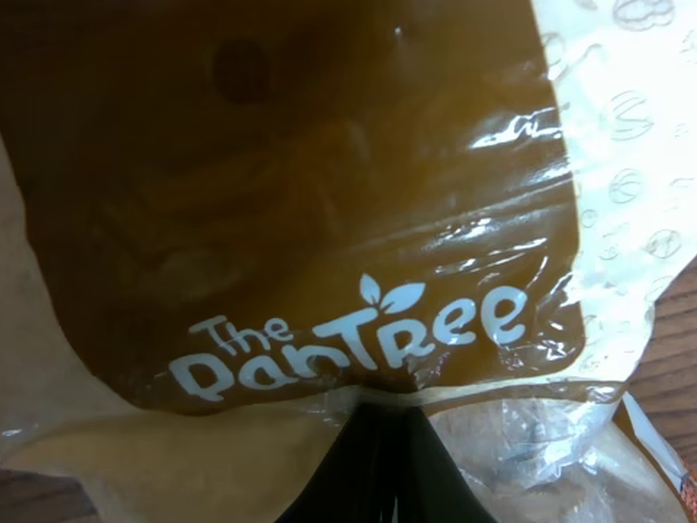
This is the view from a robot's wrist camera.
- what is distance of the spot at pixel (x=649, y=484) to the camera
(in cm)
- approximately 11.5 cm
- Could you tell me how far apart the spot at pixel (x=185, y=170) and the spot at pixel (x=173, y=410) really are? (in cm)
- approximately 5.3 cm
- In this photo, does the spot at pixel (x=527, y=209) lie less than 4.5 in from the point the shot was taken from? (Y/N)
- Y
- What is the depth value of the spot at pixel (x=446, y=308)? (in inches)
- approximately 3.6 in
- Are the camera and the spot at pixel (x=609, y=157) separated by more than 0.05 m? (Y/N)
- Y
